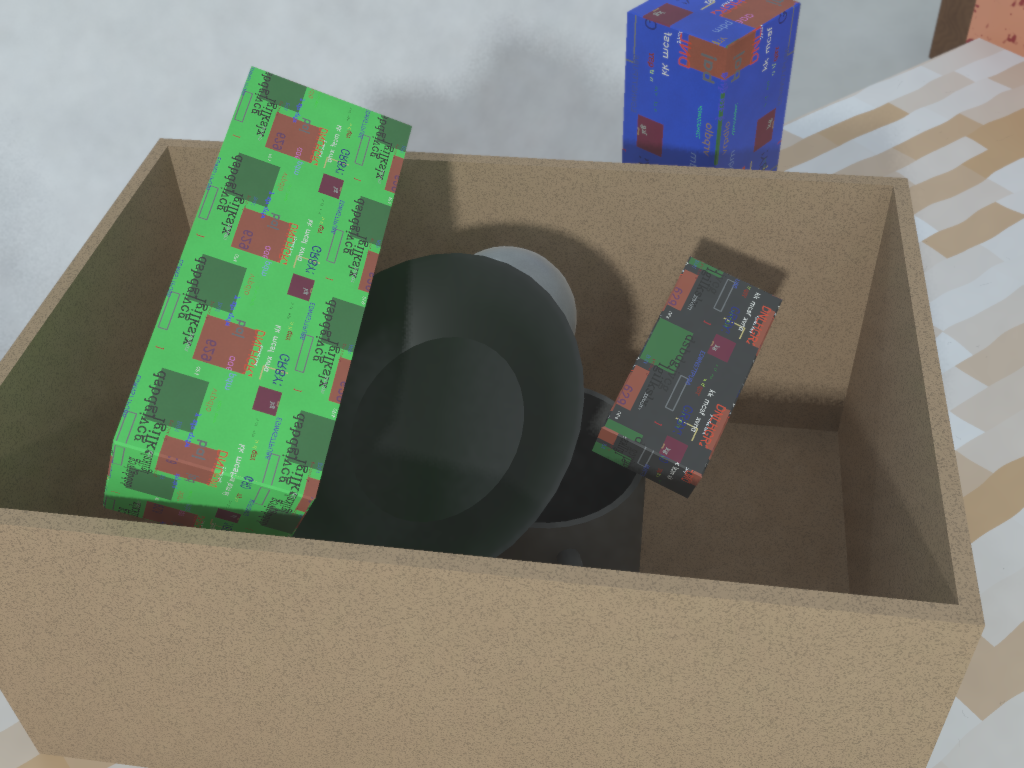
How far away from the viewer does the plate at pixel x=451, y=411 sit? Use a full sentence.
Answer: The photo places the plate at pixel x=451, y=411 at a depth of 50cm.
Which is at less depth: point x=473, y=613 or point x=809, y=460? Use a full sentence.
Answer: The nearer to the camera, of point x=473, y=613 and point x=809, y=460, is point x=473, y=613.
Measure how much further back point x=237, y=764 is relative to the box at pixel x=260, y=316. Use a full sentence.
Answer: Behind the box at pixel x=260, y=316, at a greater camera distance, sits point x=237, y=764, by 8cm.
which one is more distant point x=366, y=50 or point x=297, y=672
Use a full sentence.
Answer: Between point x=366, y=50 and point x=297, y=672, the greater distance from the camera belongs to point x=366, y=50.
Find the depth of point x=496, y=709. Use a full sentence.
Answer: In camera coordinates, point x=496, y=709 has a depth of 45cm.
